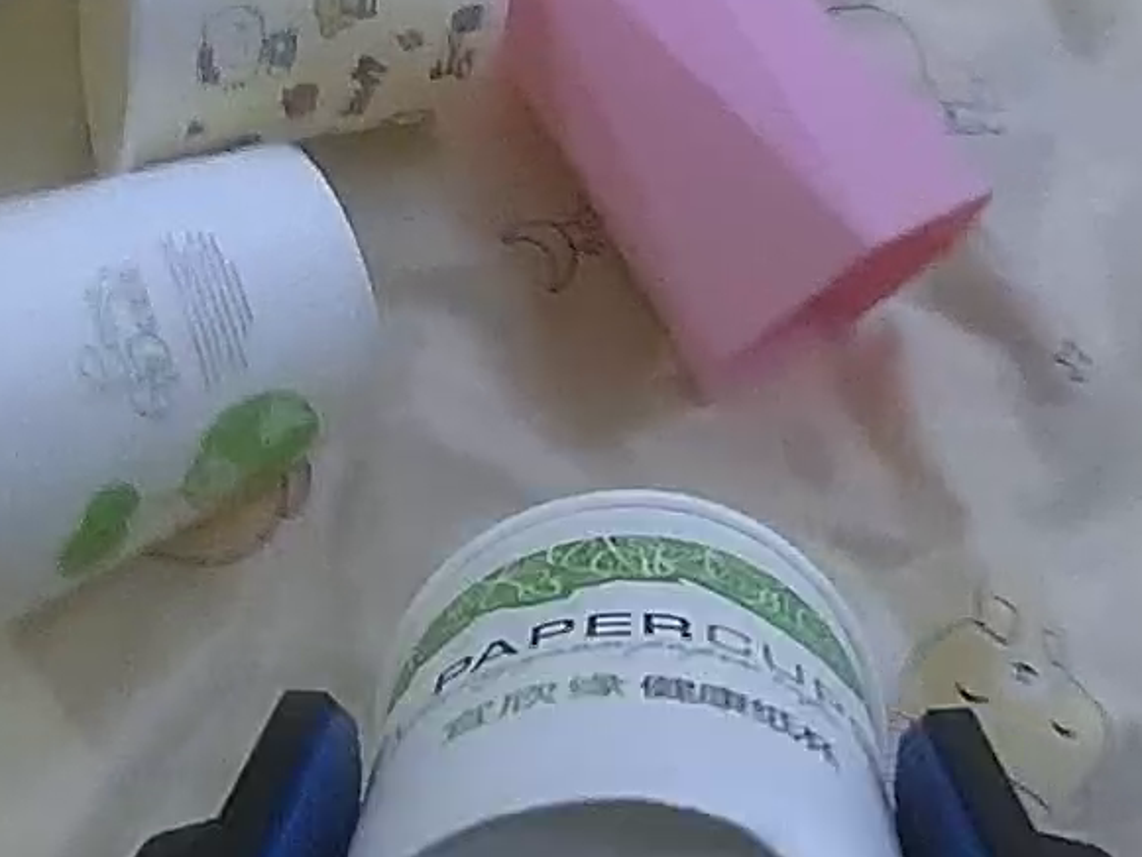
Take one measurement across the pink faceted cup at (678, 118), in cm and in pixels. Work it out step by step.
Real size ≈ 5.7 cm
Edges: (578, 185), (831, 19)
Size in pixels = √((831 − 578)² + (185 − 19)²) = 303 px
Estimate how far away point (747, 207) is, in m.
0.20
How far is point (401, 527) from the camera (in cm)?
21.9
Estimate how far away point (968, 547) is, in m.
0.24
